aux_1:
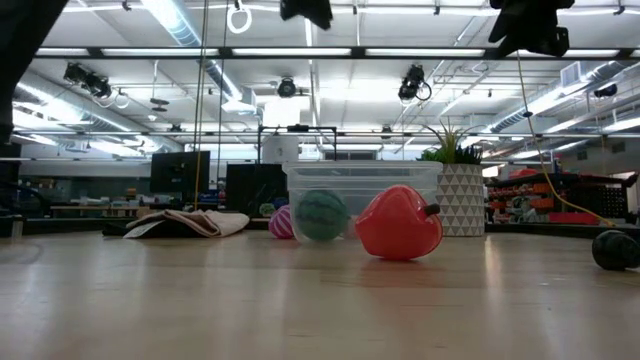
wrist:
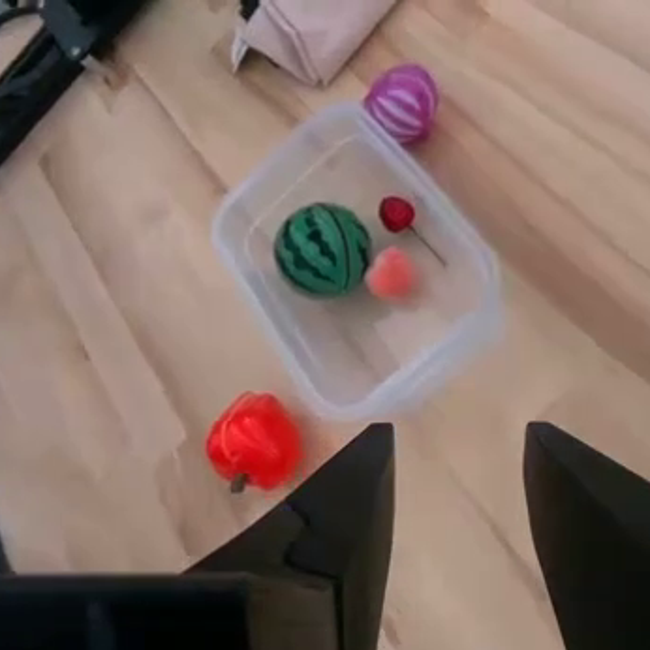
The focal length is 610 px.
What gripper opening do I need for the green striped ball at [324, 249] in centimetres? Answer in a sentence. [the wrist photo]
The width of the green striped ball at [324, 249] is 5.8 cm.
